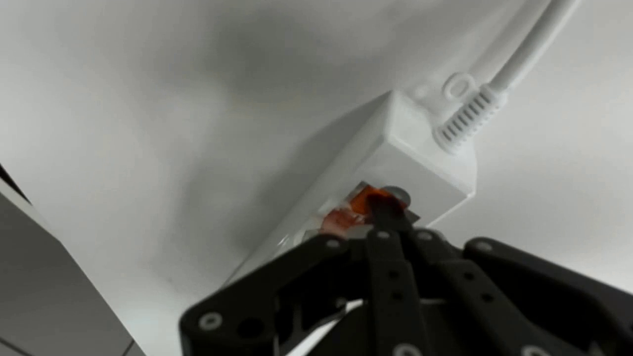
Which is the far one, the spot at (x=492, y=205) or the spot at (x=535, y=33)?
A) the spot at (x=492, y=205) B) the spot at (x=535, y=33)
A
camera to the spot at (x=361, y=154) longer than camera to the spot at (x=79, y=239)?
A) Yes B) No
B
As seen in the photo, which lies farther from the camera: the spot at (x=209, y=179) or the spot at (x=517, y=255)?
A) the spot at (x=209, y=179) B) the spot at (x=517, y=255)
A
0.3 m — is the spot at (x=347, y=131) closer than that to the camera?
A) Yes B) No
A
